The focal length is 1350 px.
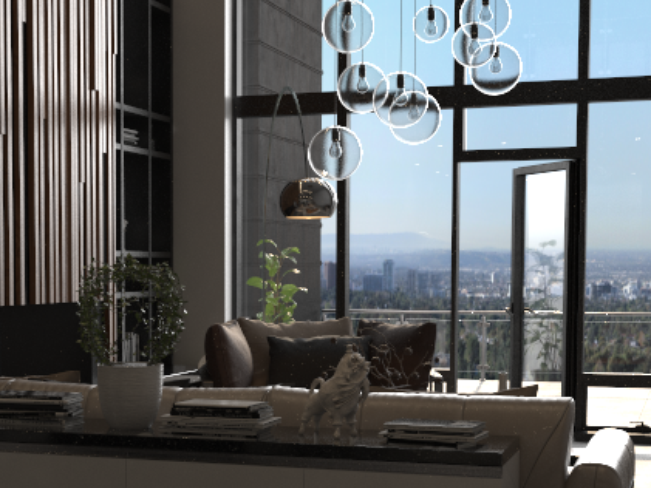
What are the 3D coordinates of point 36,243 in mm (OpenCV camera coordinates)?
(-1673, -9, 7752)

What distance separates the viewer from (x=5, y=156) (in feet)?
24.5

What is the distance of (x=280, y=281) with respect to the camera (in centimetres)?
1044

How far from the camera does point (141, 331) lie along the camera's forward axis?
992 centimetres

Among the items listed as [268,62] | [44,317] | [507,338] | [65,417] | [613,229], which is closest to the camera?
[65,417]

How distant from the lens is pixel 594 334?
9.84 metres

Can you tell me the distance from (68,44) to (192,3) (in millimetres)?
2257

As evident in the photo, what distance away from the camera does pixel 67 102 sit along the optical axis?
824 centimetres

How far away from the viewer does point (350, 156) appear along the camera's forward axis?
19.8 ft

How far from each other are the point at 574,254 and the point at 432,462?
6.19 metres

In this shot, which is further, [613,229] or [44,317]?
[613,229]

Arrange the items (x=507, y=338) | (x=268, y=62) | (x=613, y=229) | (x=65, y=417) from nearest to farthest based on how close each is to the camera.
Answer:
(x=65, y=417)
(x=613, y=229)
(x=268, y=62)
(x=507, y=338)

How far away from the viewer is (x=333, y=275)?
1033 cm

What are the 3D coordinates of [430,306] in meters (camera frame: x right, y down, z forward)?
(0.77, 0.47, 10.14)

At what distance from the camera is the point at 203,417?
4163 mm

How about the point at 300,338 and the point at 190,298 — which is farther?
the point at 190,298

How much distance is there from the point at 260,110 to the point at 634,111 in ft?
8.82

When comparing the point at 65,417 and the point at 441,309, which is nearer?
the point at 65,417

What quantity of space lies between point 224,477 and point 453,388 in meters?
6.06

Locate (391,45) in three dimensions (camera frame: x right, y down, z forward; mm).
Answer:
(473, -1447, 10246)

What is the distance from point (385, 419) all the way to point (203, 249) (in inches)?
240

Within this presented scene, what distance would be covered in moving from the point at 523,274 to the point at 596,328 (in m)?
0.91

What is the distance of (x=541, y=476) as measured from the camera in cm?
420
